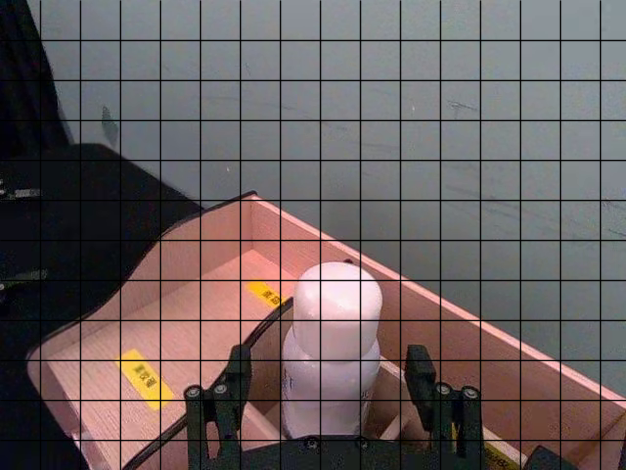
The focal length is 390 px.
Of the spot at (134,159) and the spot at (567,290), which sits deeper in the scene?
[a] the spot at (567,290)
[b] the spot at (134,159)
b

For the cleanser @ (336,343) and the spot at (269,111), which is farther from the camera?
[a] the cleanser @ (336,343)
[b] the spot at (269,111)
b

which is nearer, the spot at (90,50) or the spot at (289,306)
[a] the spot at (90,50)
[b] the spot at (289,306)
b

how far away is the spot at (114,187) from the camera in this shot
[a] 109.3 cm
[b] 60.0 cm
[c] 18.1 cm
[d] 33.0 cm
b

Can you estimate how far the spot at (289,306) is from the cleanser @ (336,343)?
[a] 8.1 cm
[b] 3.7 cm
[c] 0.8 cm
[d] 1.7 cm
a

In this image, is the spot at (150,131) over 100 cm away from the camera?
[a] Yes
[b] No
b

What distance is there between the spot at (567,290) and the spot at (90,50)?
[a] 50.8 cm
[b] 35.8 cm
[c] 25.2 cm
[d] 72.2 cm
d

